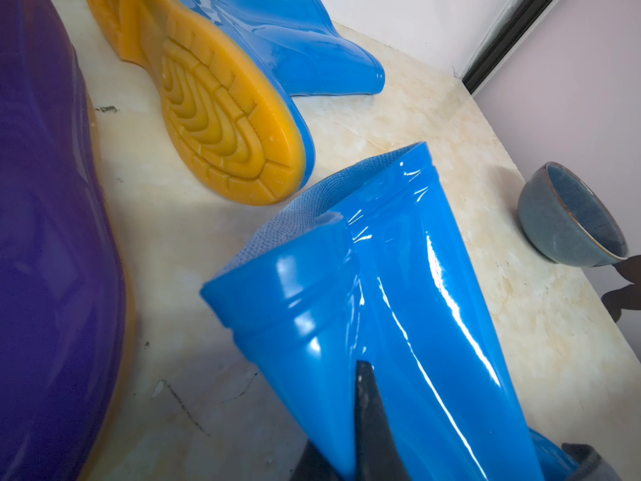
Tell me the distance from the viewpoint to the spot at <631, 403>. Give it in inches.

10.7 in

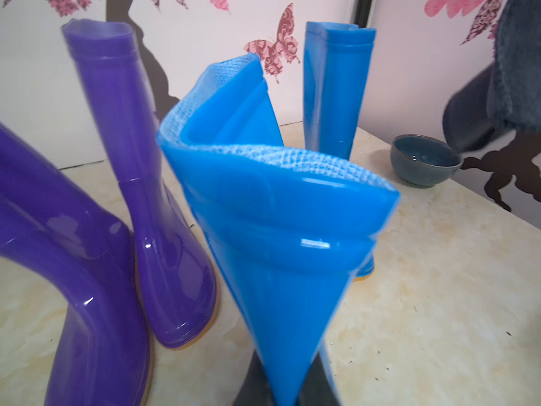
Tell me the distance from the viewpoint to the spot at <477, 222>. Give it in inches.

16.3 in

